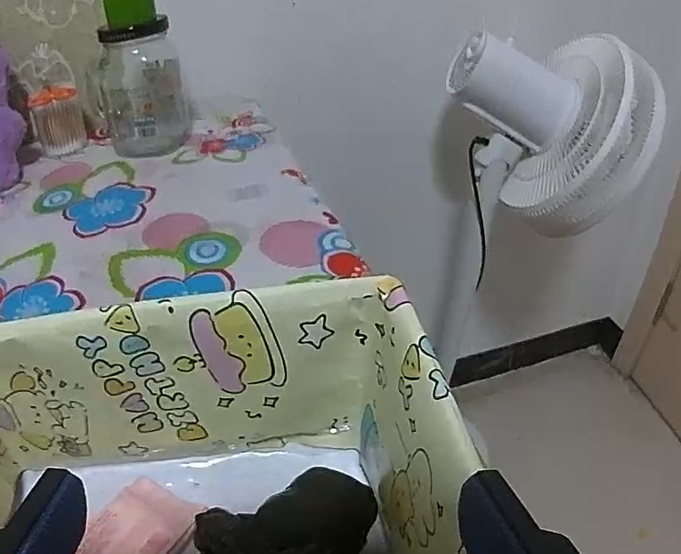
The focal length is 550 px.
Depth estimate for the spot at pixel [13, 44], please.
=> 53.9 cm
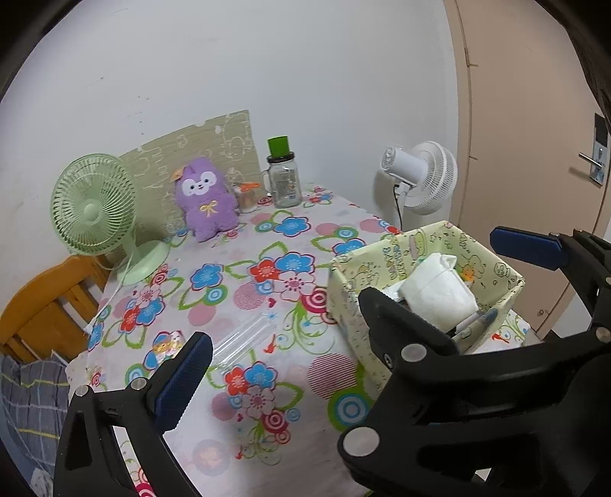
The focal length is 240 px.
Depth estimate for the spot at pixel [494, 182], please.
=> 84.6 cm
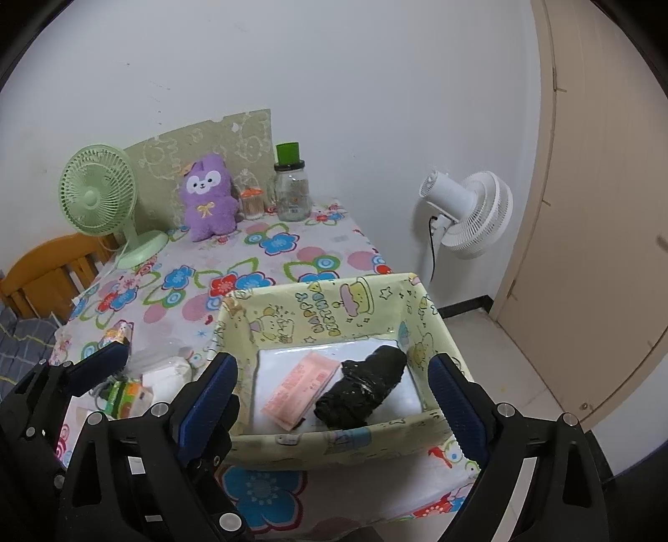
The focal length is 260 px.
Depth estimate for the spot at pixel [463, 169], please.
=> 77.6 cm
